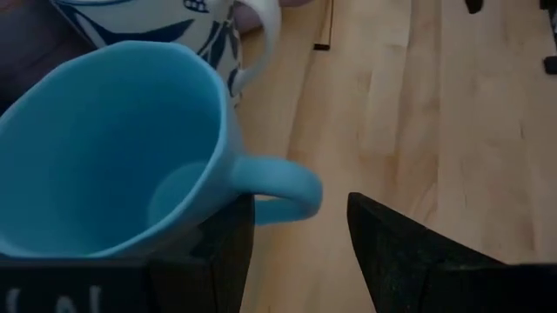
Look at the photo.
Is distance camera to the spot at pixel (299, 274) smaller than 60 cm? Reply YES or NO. YES
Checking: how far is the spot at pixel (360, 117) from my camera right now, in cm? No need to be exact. The depth is 37 cm.
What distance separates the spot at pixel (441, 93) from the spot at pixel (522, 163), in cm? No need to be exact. Somewhere around 13 cm.
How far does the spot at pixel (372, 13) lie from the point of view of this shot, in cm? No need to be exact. 46 cm, roughly.
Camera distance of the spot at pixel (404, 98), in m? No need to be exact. About 0.38 m from the camera.
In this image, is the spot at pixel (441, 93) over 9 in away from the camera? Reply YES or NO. YES
